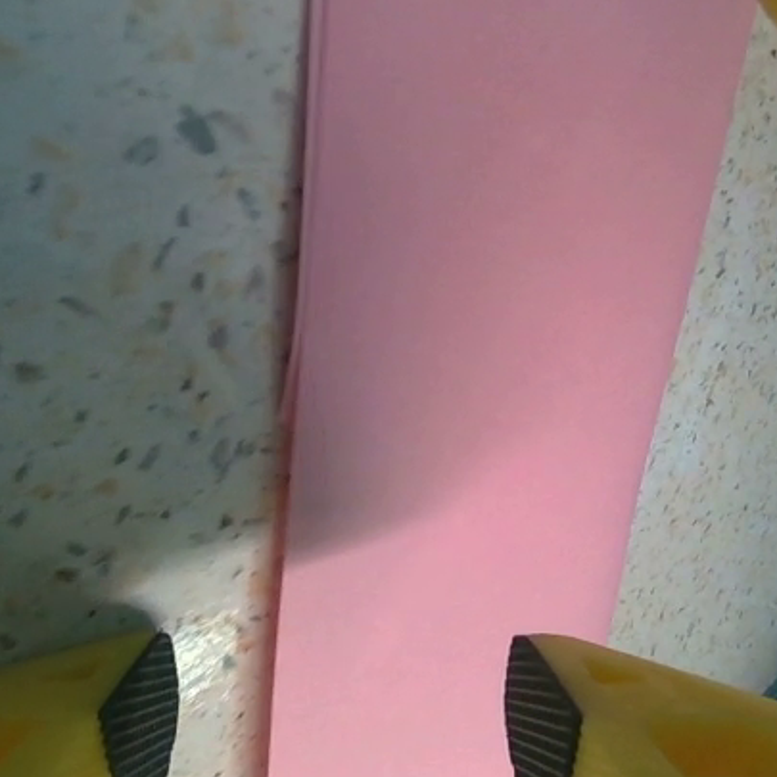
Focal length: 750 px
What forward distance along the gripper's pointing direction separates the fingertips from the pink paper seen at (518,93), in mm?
39 mm
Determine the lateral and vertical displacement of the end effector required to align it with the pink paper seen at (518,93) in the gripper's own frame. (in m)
0.023 m to the right, 0.064 m up
